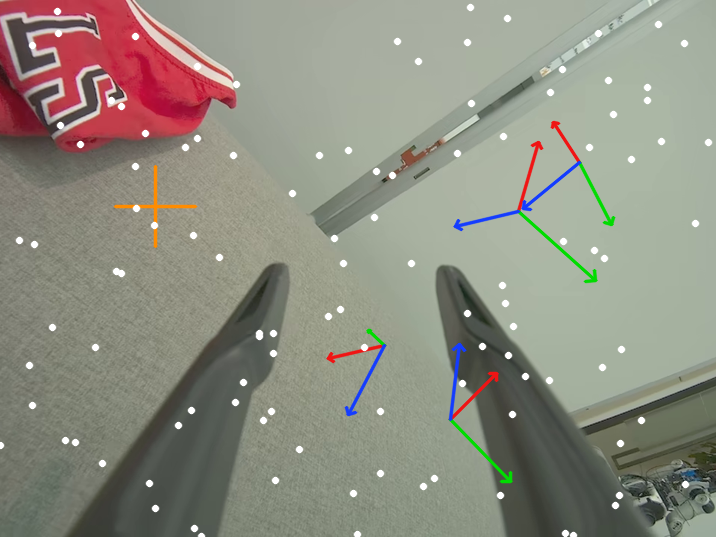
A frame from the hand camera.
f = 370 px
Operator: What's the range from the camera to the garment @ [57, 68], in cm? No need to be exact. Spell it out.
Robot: sixteen centimetres
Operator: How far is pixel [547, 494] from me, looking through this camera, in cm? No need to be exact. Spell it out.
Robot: six centimetres
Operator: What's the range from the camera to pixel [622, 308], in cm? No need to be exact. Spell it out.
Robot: ninety-three centimetres
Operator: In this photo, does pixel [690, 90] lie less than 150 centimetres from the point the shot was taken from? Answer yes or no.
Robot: yes
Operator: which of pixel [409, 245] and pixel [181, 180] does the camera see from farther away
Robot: pixel [409, 245]
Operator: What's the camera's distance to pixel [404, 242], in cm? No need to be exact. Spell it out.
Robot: eighty-three centimetres
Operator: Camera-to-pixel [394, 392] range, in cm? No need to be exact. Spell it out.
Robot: forty centimetres
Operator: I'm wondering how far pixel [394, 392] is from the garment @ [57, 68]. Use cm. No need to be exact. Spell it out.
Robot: thirty-eight centimetres
